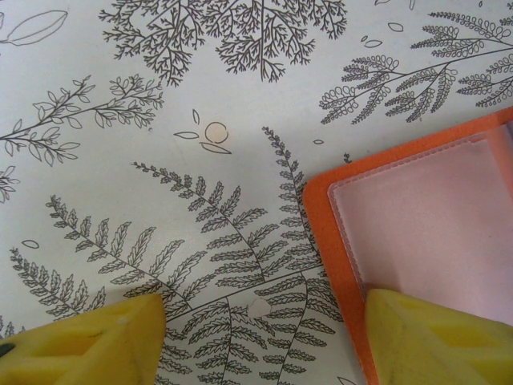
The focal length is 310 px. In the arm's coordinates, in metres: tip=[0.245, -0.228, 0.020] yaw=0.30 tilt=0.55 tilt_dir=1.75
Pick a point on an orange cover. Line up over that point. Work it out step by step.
Orange cover: pixel (319, 212)
Spot straight below the gripper: (263, 302)
Offset right in the image ~ 0.017 m
Offset up in the image ~ 0.028 m
Image right, in the arm's axes = (cos(yaw), sin(yaw)) = (cos(0.30), sin(0.30)) = (0.955, 0.296)
Image up, in the arm's axes = (-sin(yaw), cos(yaw)) = (-0.296, 0.955)
Move = offset right * image right + offset up * image up = 0.017 * (0.955, 0.296) + 0.028 * (-0.296, 0.955) = (0.008, 0.032) m
New position = tip + move = (0.245, -0.228) + (0.008, 0.032) = (0.253, -0.196) m
Distance to move = sqrt(0.008**2 + 0.032**2) = 0.033 m
Lined up before moving (within 0.02 m)? 0.033 >= 0.02, so no
